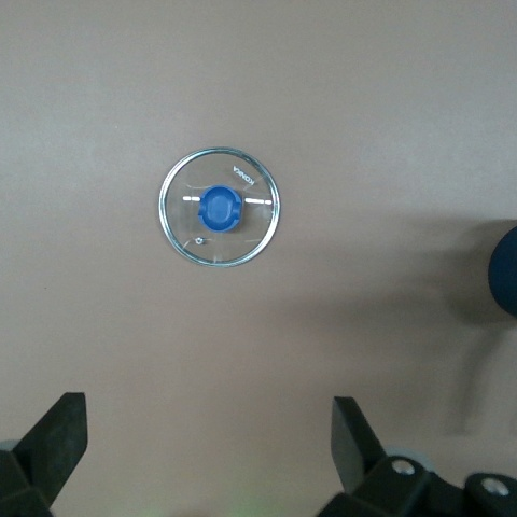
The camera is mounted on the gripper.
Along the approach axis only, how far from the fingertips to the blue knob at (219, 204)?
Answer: 15.3 inches
